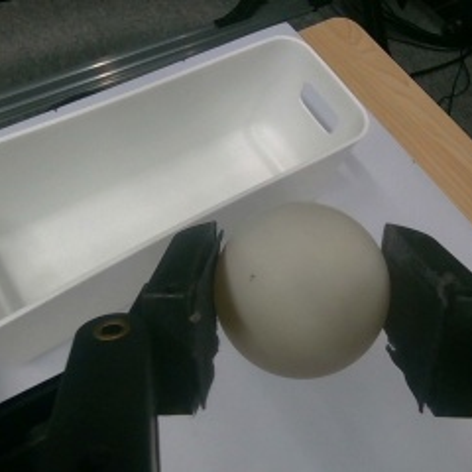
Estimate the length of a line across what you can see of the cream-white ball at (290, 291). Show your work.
Real size ≈ 3.6 cm
Edges: (215, 291), (388, 291)
Size in pixels = 388 - 215 = 173 px
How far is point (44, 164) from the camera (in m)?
0.27
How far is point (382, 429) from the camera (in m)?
0.29
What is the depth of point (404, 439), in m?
0.29
